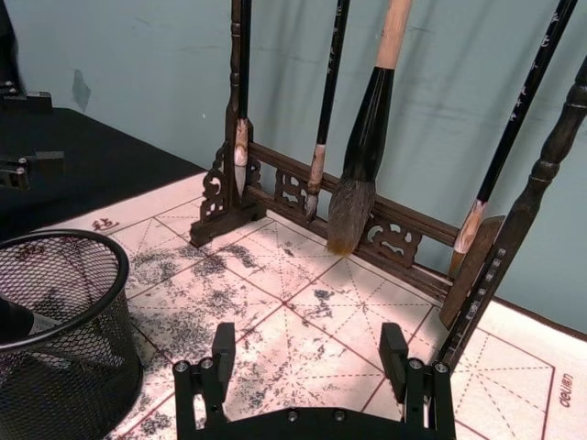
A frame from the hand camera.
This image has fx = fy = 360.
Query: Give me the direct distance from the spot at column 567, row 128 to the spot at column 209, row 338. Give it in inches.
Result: around 10.5 in
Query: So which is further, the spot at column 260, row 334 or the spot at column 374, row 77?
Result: the spot at column 260, row 334
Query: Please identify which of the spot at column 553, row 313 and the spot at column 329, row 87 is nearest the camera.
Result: the spot at column 329, row 87
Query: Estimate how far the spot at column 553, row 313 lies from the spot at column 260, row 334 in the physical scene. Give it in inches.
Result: around 10.4 in
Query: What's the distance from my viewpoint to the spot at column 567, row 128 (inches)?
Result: around 7.3 in
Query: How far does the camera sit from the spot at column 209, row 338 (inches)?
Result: around 10.9 in
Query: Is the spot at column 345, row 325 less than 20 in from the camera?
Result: yes
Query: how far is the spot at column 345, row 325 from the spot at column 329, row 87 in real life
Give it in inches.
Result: around 7.5 in
